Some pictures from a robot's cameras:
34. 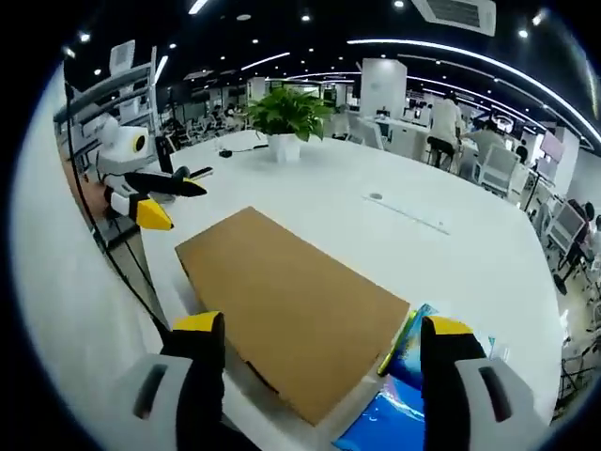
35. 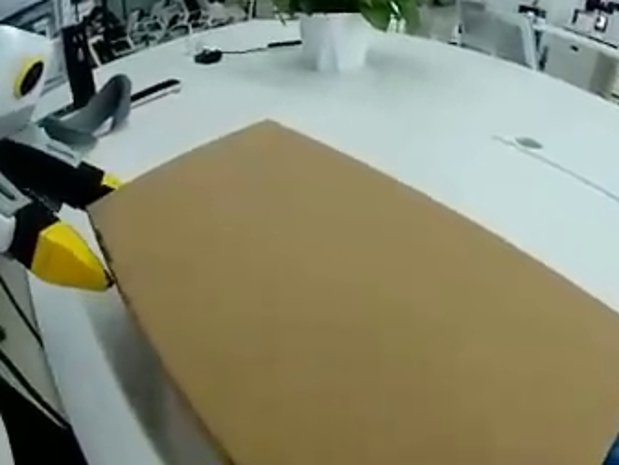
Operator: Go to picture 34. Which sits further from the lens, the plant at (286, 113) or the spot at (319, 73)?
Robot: spot at (319, 73)
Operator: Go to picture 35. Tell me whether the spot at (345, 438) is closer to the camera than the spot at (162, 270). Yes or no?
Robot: yes
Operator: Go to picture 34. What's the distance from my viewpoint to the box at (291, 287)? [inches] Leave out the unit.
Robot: 8.1
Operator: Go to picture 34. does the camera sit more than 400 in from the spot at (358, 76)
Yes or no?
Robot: no
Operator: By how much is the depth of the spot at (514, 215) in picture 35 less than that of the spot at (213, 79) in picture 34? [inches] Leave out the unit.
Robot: 149.5
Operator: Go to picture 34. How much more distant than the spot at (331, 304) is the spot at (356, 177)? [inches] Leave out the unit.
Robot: 19.9
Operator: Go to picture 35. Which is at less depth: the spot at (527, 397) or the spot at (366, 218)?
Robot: spot at (527, 397)
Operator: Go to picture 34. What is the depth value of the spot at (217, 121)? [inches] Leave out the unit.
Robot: 178.9
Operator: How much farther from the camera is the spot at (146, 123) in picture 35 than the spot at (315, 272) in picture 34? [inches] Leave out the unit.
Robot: 15.5
